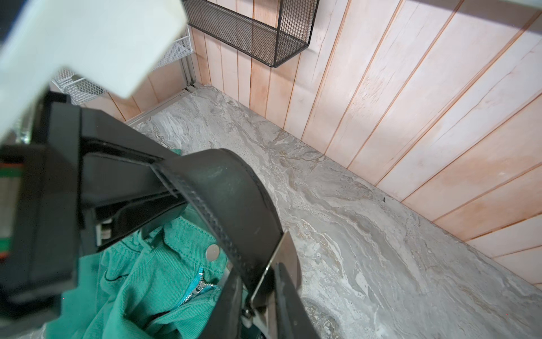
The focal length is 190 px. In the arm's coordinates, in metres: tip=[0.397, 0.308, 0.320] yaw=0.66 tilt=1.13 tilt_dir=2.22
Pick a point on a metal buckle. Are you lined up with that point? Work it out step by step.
Metal buckle: at (281, 264)
Going straight down, the gripper lands at: (261, 275)
Offset right in the picture: about 0.008 m
Offset up in the picture: about 0.002 m
Picture right, in the arm's axes = (cos(yaw), sin(yaw)) = (cos(0.66), sin(0.66)) = (0.790, 0.613)
Picture up, in the arm's axes = (-sin(yaw), cos(yaw)) = (-0.613, 0.790)
Move = offset right * picture right + offset up * picture up = 0.008 * (0.790, 0.613) + 0.002 * (-0.613, 0.790) = (0.005, 0.006) m
Goal = tip + move = (0.397, 0.308) + (0.005, 0.006) = (0.402, 0.314) m
Length of the move = sqrt(0.005^2 + 0.006^2) = 0.008 m
Lined up (within 0.02 m)? 0.008 < 0.02, so yes
